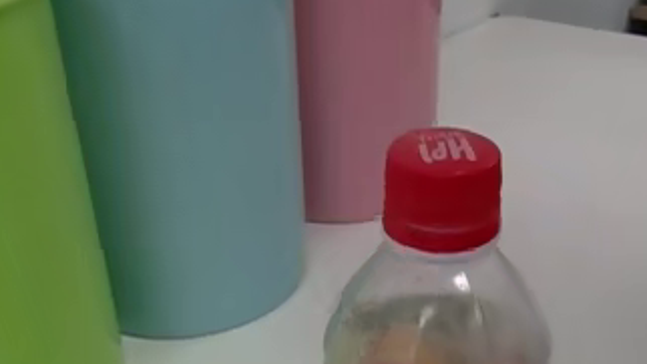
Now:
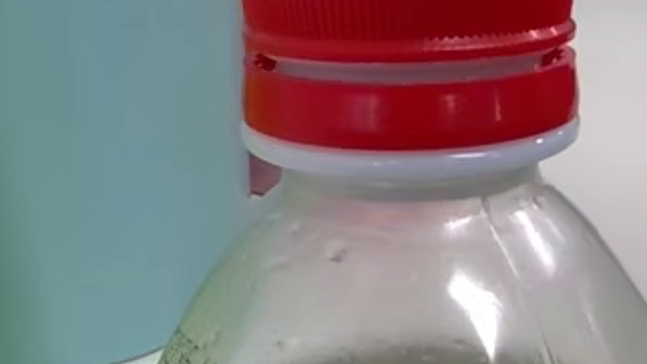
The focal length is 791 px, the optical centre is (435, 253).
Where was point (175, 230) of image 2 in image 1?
[266, 240]
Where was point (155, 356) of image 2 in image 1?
[254, 325]
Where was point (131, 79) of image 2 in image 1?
[242, 146]
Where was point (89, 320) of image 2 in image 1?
[215, 299]
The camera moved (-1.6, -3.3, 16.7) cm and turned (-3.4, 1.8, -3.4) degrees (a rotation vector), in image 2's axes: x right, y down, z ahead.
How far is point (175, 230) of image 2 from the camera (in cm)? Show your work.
Same point in image 1: (266, 240)
Lens distortion: small
Without the rotation = (266, 240) rotated by (3.4, -1.8, 3.4) degrees = (242, 182)
Disparity in x = 242 - 175 = 67 px
Pixels from centre = 242 - 435 = -193 px
Depth = (focal length × move right - pixels from centre × move ahead) / disparity = (791 × (-1.6) - (-193) × 16.7) / 67 = (-1265.6 - (-3223.1)) / 67 = 1957.5 / 67 = 29.2 cm
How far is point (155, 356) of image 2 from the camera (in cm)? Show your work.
Same point in image 1: (254, 325)
Lens distortion: small
Without the rotation = (254, 325) rotated by (3.4, -1.8, 3.4) degrees = (226, 267)
Disparity in y = 267 - 356 = -89 px
Pixels from centre = 267 - 253 = 14 px
Depth = (focal length × move down - pixels from centre × move ahead) / disparity = (791 × (-3.3) - 14 × 16.7) / (-89) = (-2610.3 - 233.8) / (-89) = -2844.1 / (-89) = 32.0 cm
